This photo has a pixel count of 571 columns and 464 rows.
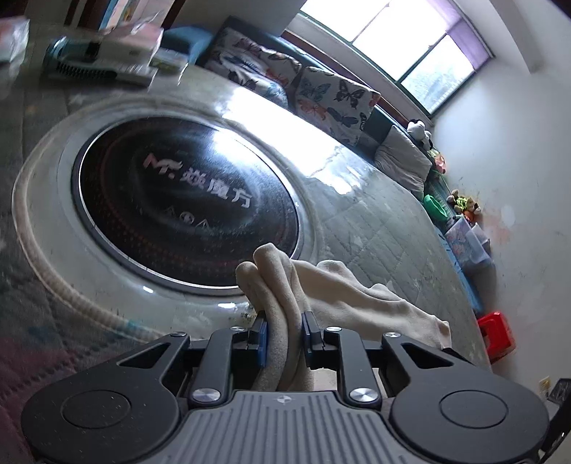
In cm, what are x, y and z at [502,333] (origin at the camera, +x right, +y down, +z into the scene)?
(144.3, 63.8, 125.8)

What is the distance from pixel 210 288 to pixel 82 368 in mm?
107

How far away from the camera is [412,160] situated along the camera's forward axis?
2180mm

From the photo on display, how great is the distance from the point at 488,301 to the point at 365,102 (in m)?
1.870

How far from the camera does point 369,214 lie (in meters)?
0.431

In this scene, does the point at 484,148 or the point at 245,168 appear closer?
the point at 245,168

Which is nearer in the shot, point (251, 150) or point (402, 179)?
point (251, 150)

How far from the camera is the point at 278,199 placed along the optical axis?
1.015 feet

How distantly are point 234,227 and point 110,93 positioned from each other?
24.1 centimetres

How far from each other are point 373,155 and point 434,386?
2376 millimetres

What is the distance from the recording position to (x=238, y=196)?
27.1 centimetres

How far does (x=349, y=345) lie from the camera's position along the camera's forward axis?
89 mm

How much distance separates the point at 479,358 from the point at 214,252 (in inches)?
20.55

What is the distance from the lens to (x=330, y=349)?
96 millimetres

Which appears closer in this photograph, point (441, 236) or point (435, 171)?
point (441, 236)

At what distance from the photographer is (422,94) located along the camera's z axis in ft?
8.675

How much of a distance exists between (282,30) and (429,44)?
5.977 feet

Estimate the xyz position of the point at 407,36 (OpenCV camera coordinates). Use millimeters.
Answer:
(1308, -2161, 2141)

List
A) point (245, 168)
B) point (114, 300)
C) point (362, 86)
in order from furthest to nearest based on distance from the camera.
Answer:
point (362, 86), point (245, 168), point (114, 300)

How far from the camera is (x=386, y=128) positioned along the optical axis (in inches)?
82.79

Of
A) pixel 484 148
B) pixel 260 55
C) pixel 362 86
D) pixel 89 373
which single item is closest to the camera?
pixel 89 373

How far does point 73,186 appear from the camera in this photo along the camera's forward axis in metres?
0.161

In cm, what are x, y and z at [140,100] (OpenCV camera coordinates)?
(-18.0, -16.8, 27.5)
